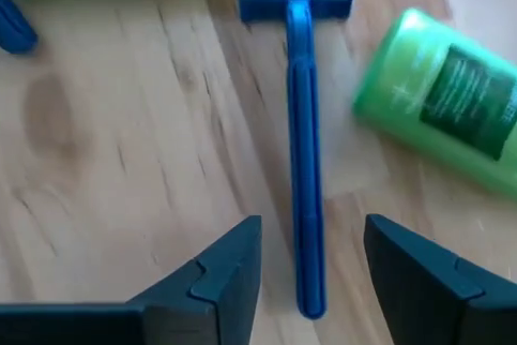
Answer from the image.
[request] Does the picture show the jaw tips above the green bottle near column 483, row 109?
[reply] No.
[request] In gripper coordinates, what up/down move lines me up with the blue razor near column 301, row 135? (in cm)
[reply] Up by 2.5 cm.
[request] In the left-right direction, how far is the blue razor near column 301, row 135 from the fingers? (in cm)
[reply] Left by 0.6 cm.
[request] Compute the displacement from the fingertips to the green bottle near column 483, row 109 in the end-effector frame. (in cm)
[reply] Right by 4.9 cm, up by 3.5 cm, forward by 0.7 cm.
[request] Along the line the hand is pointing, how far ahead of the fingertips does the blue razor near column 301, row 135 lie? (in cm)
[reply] 1.6 cm.
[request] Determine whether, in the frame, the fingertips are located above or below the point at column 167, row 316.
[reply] Above.
